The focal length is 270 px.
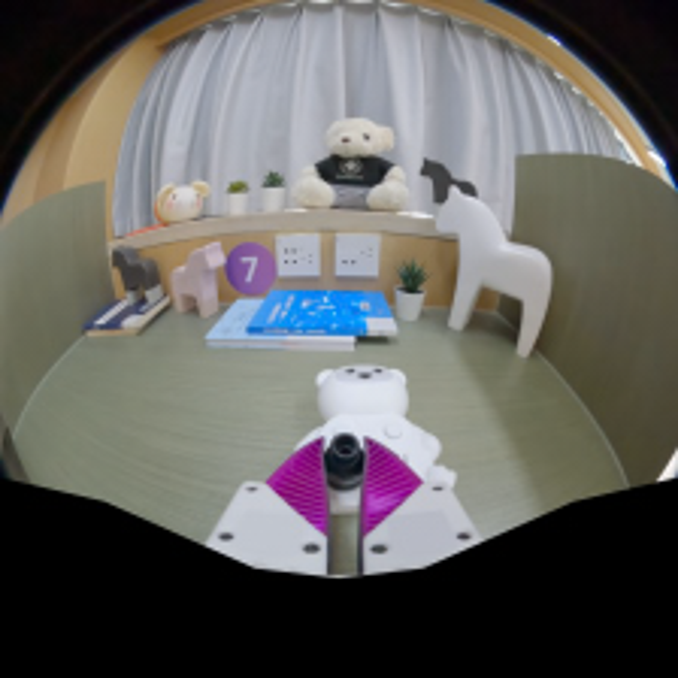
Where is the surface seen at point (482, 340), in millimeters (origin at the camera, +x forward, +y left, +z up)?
(433, -261, -4)

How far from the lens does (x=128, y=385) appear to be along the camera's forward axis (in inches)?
11.63

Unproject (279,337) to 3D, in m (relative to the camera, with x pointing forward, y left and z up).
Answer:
(0.394, 0.090, 0.001)

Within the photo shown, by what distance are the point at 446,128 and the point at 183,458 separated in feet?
3.919

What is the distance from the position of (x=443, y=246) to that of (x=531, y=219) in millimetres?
206

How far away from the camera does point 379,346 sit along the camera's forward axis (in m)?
0.409

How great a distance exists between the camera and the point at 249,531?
66 mm

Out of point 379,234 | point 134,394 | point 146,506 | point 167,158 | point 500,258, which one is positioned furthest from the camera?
point 167,158

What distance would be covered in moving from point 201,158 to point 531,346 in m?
1.150

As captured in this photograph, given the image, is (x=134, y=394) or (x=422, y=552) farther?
(x=134, y=394)

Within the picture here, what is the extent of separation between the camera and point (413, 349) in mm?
403

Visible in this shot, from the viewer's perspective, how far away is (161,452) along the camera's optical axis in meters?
0.213

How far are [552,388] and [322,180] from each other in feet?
1.981

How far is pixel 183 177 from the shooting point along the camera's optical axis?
700 mm

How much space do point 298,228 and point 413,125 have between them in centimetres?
60.2

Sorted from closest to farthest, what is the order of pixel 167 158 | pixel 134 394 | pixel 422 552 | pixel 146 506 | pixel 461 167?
pixel 422 552 < pixel 146 506 < pixel 134 394 < pixel 167 158 < pixel 461 167

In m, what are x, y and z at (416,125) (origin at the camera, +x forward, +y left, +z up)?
(0.629, -0.253, 0.702)

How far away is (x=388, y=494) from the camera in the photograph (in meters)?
0.093

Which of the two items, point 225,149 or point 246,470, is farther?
point 225,149

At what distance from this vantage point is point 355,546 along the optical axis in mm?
154

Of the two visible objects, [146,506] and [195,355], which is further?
[195,355]

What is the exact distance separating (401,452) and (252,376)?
0.734ft

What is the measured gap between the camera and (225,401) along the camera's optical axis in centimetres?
29.4
